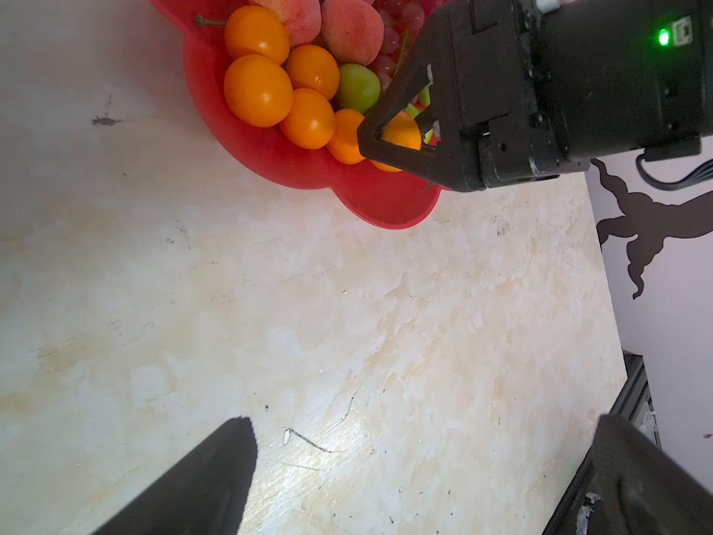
(1) What depth would a depth sensor at the camera report for point (181, 195)?
Solution: 20.6 centimetres.
(2) What's the as-the-crow-flies distance from point (697, 13) to point (492, 484)?
Solution: 35.4 centimetres.
(3) Give me the depth of point (416, 125).
Solution: 19.9 centimetres.
(4) Is point (585, 507) or point (697, 13) the nearer one?
Solution: Point (697, 13).
(5) Which sits closer to the camera, point (492, 484) or point (31, 209), in this frame?
Solution: Point (31, 209).
(6) Where along the depth axis is point (237, 98), counting from the camera?
Solution: 18.3 centimetres.
(7) Compute the norm of the vector from point (585, 507) to point (237, 98).
Solution: 50.5 centimetres.
(8) Give the 3D distance separating point (181, 195) and point (416, 125).
Solution: 13.1 centimetres.
